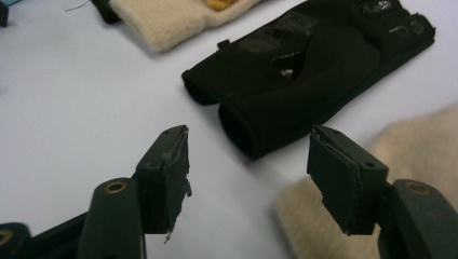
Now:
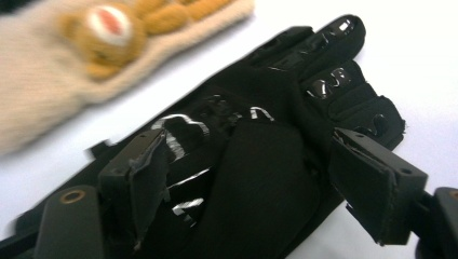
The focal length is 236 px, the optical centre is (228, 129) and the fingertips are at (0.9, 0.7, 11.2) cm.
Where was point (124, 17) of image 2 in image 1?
out of view
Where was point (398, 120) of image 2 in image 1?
[429, 28]
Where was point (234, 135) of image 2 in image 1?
[315, 33]
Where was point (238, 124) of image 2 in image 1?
[316, 30]
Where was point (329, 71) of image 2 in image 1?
[377, 2]
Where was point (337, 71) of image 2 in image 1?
[382, 2]
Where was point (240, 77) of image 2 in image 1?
[313, 8]
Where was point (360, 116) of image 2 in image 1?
[402, 20]
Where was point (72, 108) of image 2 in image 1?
[201, 26]
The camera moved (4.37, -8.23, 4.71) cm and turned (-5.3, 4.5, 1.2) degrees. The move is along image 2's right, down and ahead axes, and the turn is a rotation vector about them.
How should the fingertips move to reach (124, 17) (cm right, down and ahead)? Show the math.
Match in image 1: out of view, so can't triangulate
Depth ≈ 13.2 cm
Right of the camera = (x - centre x) · depth / focal length = (124 - 228) · 13.2 / 236 = -5.8 cm
Down from the camera = (y - centre y) · depth / focal length = (17 - 129) · 13.2 / 236 = -6.3 cm
Offset = (right, down, depth) - fingertips = (-5.8, -6.3, 13.2) - (0.9, 0.7, 11.2) = (-6.7, -7.0, 2.0) cm
Between the fingers? no
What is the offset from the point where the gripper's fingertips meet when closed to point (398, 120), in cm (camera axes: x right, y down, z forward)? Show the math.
Match in image 1: (429, 28)
Lens distortion: small
Without the rotation = (429, 28) rotated by (5.3, -4.5, -1.2) degrees = (405, 4)
Parallax in y = 4 - 120 = -116 px
Pixels from centre = 4 - 129 = -125 px
Depth = (focal length · move down - pixels from centre · move ahead) / parallax = (236 · (-8.23) - (-125) · 4.71) / (-116) = (-1942.28 - (-588.75)) / (-116) = -1353.53 / (-116) = 11.7 cm
Right of the camera = (x - centre x) · depth / focal length = (398 - 228) · 11.7 / 236 = 8.4 cm
Down from the camera = (y - centre y) · depth / focal length = (120 - 129) · 11.7 / 236 = -0.4 cm
Offset = (right, down, depth) - fingertips = (8.4, -0.4, 11.7) - (0.9, 0.7, 11.2) = (7.5, -1.1, 0.5) cm
Between the fingers? no
